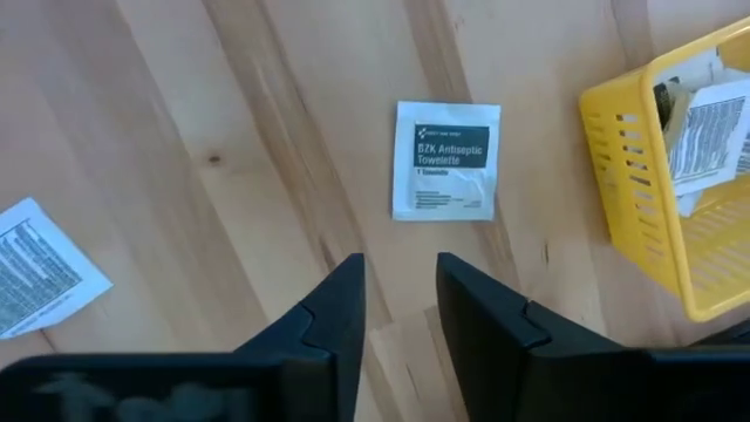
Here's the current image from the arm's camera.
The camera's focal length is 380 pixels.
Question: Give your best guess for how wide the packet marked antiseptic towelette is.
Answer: 0.053 m

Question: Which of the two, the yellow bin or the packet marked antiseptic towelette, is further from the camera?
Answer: the packet marked antiseptic towelette

